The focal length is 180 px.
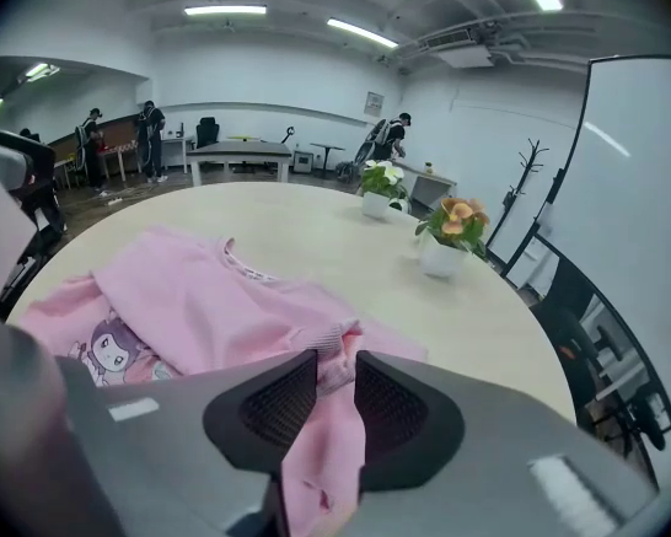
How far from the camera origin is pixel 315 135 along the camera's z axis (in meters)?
3.752

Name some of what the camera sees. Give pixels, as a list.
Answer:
- sleeve cuff (333, 352)

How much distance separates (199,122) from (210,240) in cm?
479.5

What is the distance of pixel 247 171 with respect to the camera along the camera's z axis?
137.85 inches

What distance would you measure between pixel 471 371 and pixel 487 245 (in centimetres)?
291.0

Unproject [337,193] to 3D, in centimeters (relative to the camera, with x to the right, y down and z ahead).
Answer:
(0.6, -25.8, 61.0)

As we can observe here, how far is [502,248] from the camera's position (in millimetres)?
2022

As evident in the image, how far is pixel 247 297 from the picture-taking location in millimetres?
195

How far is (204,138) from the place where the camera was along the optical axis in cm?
294.9

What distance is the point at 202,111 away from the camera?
105.12 inches

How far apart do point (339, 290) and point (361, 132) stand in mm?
5071

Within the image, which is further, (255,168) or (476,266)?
(255,168)

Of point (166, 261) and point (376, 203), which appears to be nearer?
point (166, 261)

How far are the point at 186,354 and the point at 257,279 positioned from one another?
0.394 ft

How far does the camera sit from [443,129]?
267.7cm

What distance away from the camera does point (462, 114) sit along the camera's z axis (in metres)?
2.231

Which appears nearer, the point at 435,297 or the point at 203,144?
the point at 435,297

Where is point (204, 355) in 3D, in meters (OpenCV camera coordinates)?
(-0.115, 0.078, 0.138)
